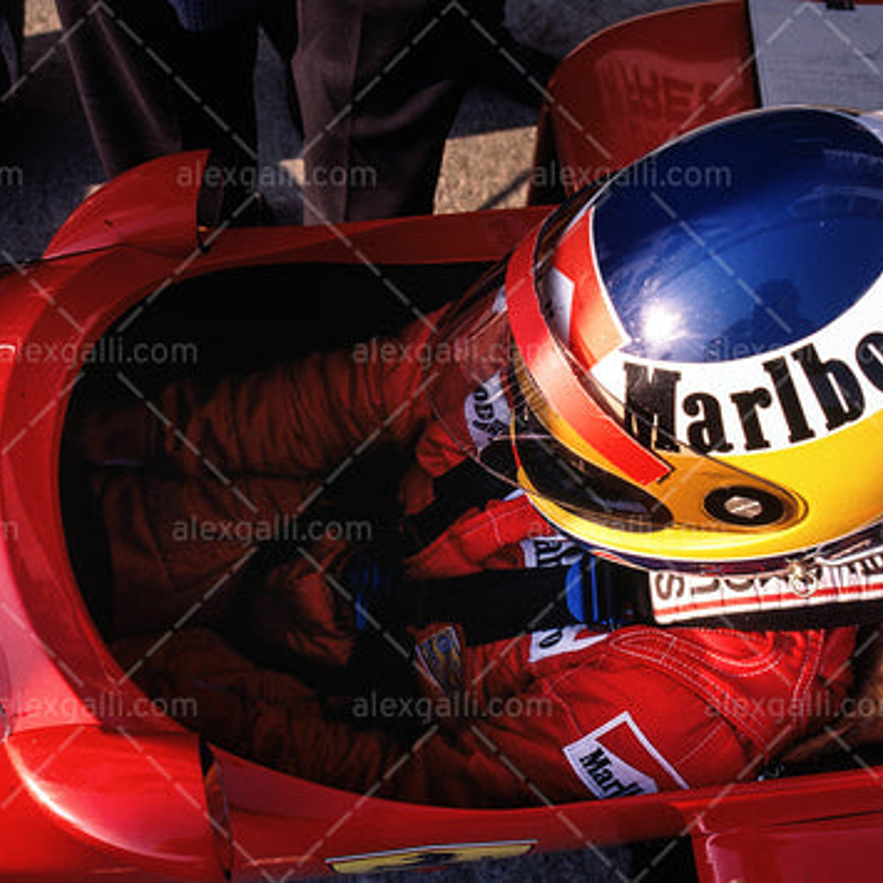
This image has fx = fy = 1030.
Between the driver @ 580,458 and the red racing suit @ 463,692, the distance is 23.3 centimetres.
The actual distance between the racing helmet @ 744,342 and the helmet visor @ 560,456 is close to 14.0 centimetres.
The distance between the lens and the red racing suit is 75.5 centimetres.
